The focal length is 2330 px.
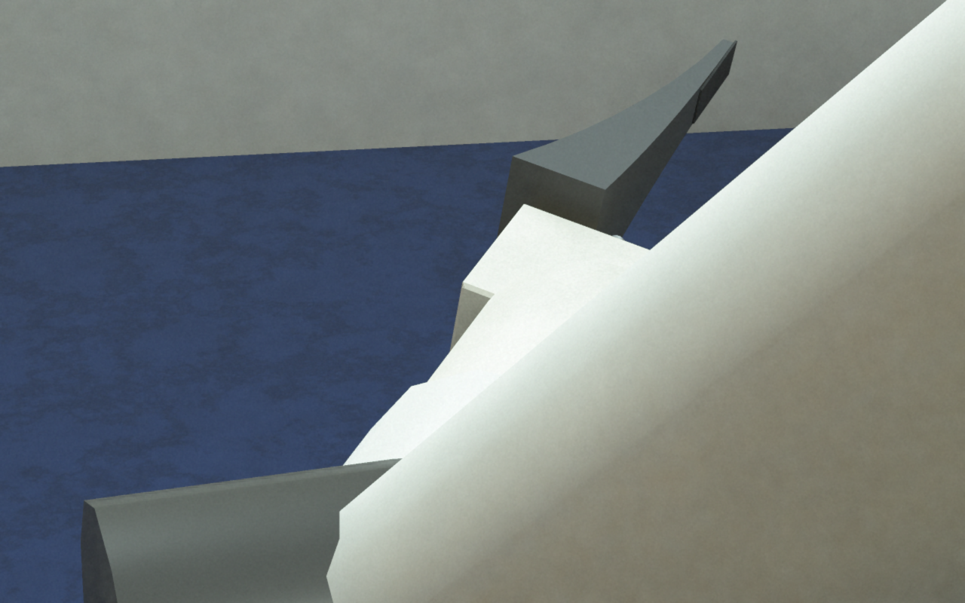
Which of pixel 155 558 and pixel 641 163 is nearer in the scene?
pixel 155 558

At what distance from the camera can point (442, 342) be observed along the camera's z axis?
2789 millimetres

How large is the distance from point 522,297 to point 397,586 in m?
0.15

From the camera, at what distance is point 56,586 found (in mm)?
2289

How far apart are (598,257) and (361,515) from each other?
0.581 feet

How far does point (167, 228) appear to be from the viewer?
3098 millimetres

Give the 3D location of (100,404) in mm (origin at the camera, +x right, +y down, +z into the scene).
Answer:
(-433, 117, 2640)

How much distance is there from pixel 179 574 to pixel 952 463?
0.521 ft

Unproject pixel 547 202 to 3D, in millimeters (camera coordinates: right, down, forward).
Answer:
(17, -27, 625)

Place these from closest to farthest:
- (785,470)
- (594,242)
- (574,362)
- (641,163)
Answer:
(785,470)
(574,362)
(594,242)
(641,163)

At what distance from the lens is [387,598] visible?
16.71 inches

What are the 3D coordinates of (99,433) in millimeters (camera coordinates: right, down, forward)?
(-424, 146, 2576)

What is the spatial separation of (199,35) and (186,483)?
97.0 centimetres

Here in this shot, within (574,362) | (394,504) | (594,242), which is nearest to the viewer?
(574,362)

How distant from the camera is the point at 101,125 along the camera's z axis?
3293 mm

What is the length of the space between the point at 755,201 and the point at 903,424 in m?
0.04

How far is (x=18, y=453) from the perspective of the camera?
2.53m

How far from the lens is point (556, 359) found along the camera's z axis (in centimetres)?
40.4

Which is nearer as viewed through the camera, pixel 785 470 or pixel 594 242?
pixel 785 470

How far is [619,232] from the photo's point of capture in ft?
2.15

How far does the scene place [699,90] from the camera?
693 millimetres

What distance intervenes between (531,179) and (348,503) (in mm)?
183

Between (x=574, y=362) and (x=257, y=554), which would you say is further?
(x=257, y=554)
